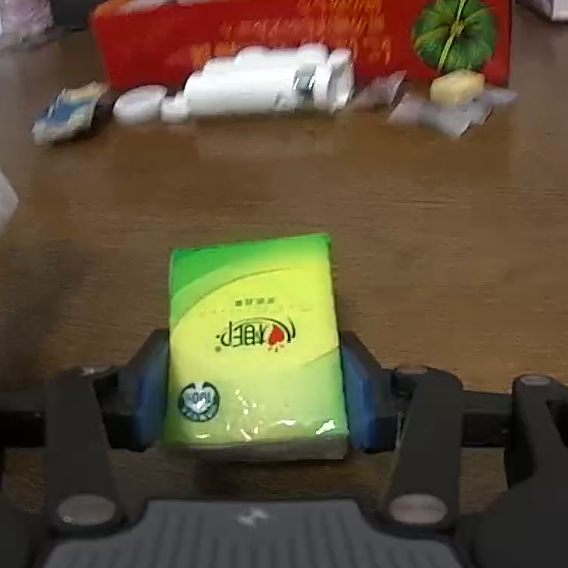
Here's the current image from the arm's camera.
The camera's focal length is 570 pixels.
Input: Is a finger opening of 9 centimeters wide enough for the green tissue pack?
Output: Yes.
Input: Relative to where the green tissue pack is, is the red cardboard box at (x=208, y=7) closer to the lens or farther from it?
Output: farther
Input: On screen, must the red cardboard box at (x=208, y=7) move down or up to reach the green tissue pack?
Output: down
